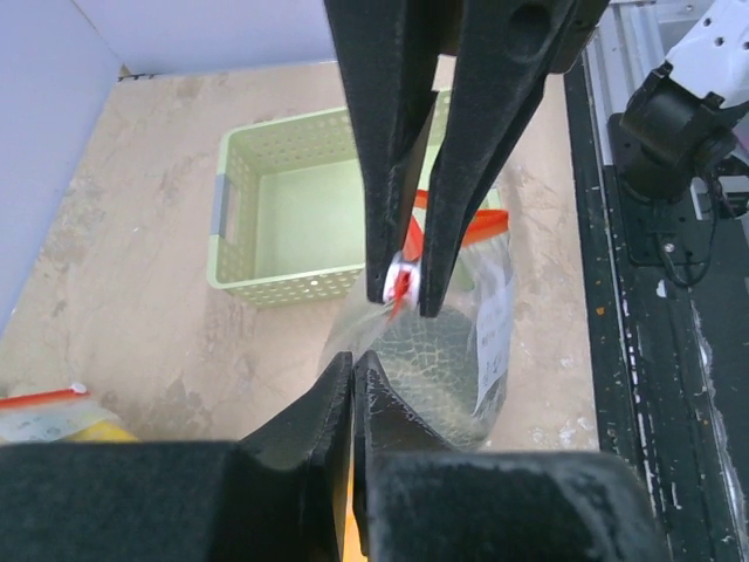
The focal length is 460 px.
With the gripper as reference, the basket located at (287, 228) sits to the left.
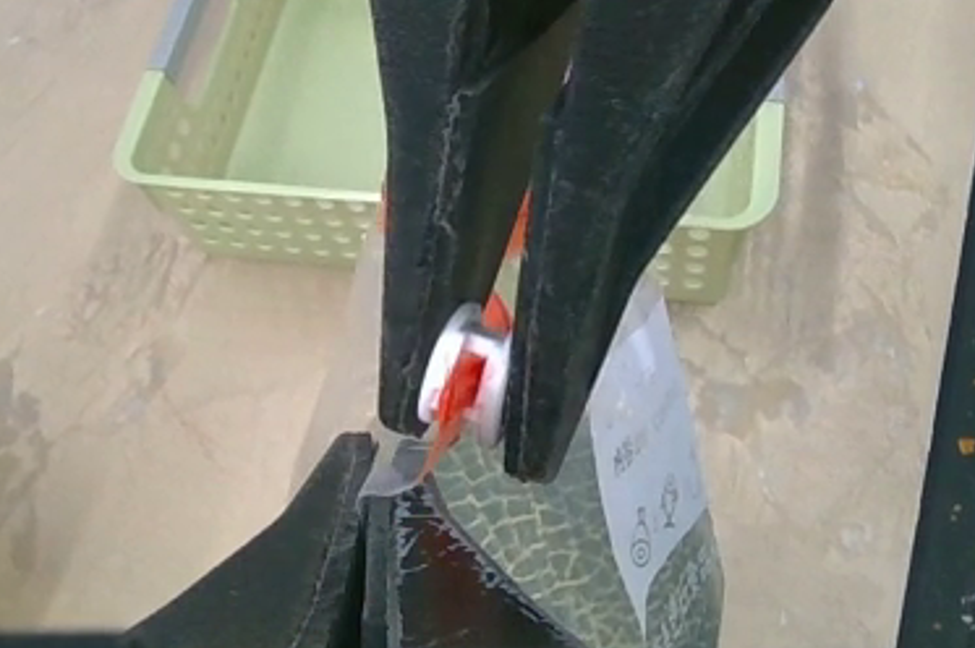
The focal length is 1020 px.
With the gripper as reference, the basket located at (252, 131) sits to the left.
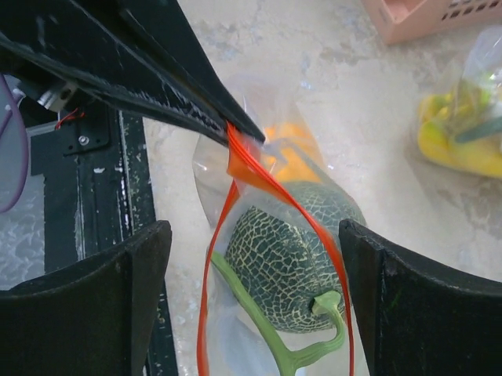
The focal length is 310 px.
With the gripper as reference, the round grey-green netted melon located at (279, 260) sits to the right.
